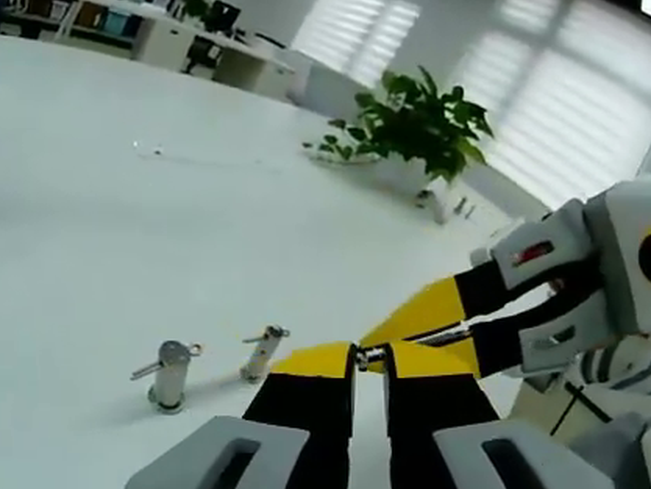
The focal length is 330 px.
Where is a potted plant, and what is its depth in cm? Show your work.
Position in the image: (423, 128)
Opposite edges: (358, 106), (485, 159)
Span in the image = √((485 − 358)² + (159 − 106)²) = 138 px
Physical span ≈ 38.1 cm
Depth = focal length × physical span ÷ span in the image = 330 × 38.1 ÷ 138 = 91.1 cm
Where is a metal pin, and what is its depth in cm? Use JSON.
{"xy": [273, 335], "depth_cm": 21.1}
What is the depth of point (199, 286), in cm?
28.4
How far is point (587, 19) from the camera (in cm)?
197.1
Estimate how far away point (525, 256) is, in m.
0.14
